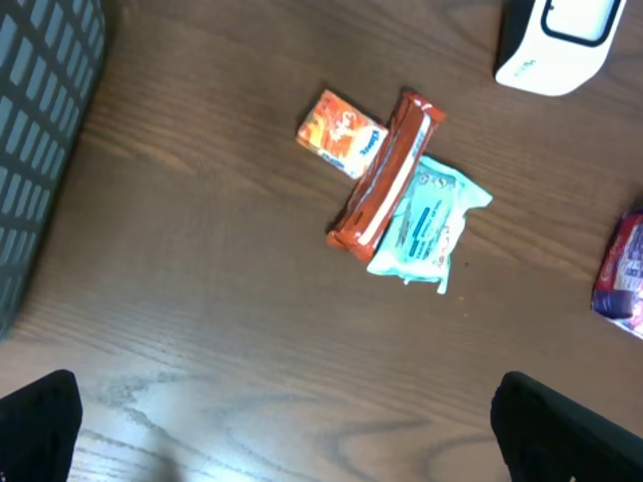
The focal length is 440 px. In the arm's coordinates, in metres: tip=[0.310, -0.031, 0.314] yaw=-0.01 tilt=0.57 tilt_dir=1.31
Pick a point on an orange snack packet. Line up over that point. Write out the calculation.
Orange snack packet: pixel (356, 233)
Going straight down, the gripper lands at: (228, 308)
Offset right in the image ≈ 0.119 m
Offset up in the image ≈ 0.073 m
Image right, in the arm's axes = (cos(yaw), sin(yaw)) = (cos(-0.01), sin(-0.01)) = (1.000, -0.010)
Image up, in the arm's axes = (-sin(yaw), cos(yaw)) = (0.010, 1.000)
Move = offset right × image right + offset up × image up = 0.119 × (1.000, -0.010) + 0.073 × (0.010, 1.000) = (0.120, 0.072) m
New position = tip + move = (0.310, -0.031) + (0.120, 0.072) = (0.430, 0.041) m
Length of the move = √(0.120² + 0.072²) = 0.140 m
Lined up before the move (within 0.02 m)? 0.140 ≥ 0.02, so no
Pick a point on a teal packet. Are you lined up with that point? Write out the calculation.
Teal packet: pixel (429, 218)
Going straight down, the gripper lands at: (228, 308)
Offset right in the image ≈ 0.186 m
Offset up in the image ≈ 0.087 m
Image right, in the arm's axes = (cos(yaw), sin(yaw)) = (cos(-0.01), sin(-0.01)) = (1.000, -0.010)
Image up, in the arm's axes = (-sin(yaw), cos(yaw)) = (0.010, 1.000)
Move = offset right × image right + offset up × image up = 0.186 × (1.000, -0.010) + 0.087 × (0.010, 1.000) = (0.187, 0.085) m
New position = tip + move = (0.310, -0.031) + (0.187, 0.085) = (0.497, 0.054) m
Length of the move = √(0.187² + 0.085²) = 0.205 m
Lined up (within 0.02 m)? 0.205 ≥ 0.02, so no
